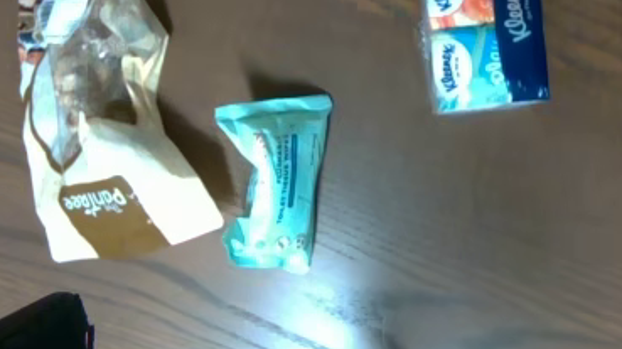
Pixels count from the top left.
**Question:** If the wrist camera were rolled a half turn about its viewing axis before the shot, which side of the plastic packet at pixel x=481, y=27 would the small teal soft packet at pixel x=273, y=128 appear on, left or right?
**Answer:** right

**Question:** With the camera looking straight north, which compass direction, east or west, leads from the small teal soft packet at pixel x=273, y=128 toward the plastic packet at pixel x=481, y=27?
**Answer:** east

**Question:** Suppose the robot wants the snack bag at pixel x=120, y=198 dead centre in its view. Should it rotate the camera right or left?
**Answer:** left

**Question:** Sweeping your eyes across from the left edge, would the snack bag at pixel x=120, y=198 be seen before or after the midpoint?
**Answer:** before

